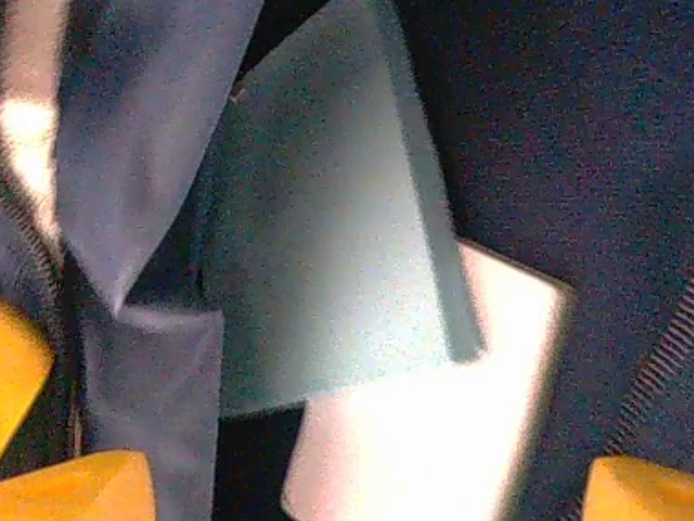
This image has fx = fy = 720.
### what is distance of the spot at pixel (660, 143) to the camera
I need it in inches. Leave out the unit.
4.4

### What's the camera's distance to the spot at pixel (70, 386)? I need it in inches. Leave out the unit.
5.1

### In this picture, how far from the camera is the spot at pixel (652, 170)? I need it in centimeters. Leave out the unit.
11.3

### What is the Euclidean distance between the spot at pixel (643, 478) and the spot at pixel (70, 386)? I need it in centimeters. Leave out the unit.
9.5

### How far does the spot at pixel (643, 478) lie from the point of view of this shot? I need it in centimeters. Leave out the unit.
8.3

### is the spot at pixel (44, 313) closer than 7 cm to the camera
no

